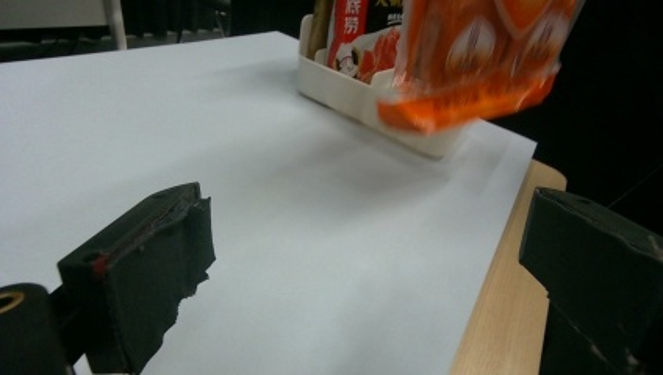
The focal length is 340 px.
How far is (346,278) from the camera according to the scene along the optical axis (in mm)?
231

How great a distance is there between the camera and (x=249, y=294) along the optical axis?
205 millimetres

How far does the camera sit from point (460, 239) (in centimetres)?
28.9

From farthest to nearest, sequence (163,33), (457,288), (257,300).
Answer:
(163,33) > (457,288) > (257,300)

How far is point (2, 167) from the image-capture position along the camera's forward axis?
0.241m

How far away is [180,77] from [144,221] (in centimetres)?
40.3

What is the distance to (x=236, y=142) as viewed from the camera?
0.329m

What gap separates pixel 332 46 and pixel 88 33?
2.068 m

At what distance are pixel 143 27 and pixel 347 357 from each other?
2515mm

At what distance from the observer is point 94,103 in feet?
1.080

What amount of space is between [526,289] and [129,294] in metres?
0.286

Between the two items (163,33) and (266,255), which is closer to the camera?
(266,255)

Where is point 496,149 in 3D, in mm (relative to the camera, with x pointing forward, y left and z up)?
(449, -218, 52)

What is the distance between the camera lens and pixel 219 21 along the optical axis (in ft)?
7.650

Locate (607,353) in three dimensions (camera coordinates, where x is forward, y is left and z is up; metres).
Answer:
(0.060, -0.049, -0.030)

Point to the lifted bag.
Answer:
(477, 63)

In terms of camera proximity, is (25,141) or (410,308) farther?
(25,141)

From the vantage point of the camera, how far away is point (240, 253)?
0.746ft
